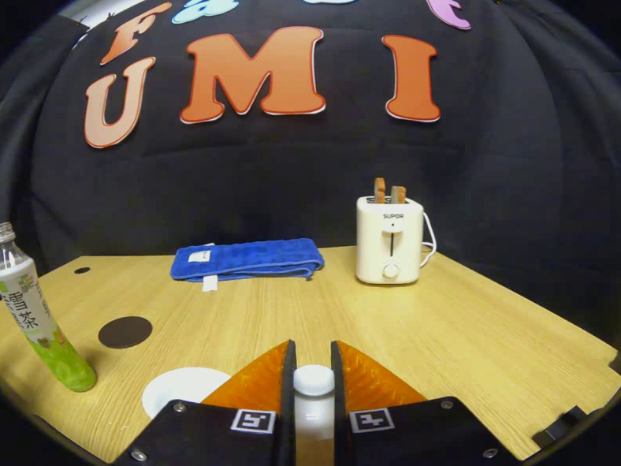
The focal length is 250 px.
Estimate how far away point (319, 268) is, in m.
0.590
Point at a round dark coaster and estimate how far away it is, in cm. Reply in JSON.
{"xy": [124, 333], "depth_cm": 28.5}
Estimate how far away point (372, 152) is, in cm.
63.8
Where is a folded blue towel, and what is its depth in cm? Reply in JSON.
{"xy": [249, 259], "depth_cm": 60.1}
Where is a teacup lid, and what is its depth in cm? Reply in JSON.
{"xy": [314, 387], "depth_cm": 9.9}
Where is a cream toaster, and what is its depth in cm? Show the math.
Location: (389, 241)
Endpoints: (356, 239), (422, 239)
Apparent size = 422 - 356 = 66 px
Physical size ≈ 12.5 cm
Depth = focal length × physical size / apparent size = 250 × 12.5 / 66 = 47.3 cm
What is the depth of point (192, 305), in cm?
40.6
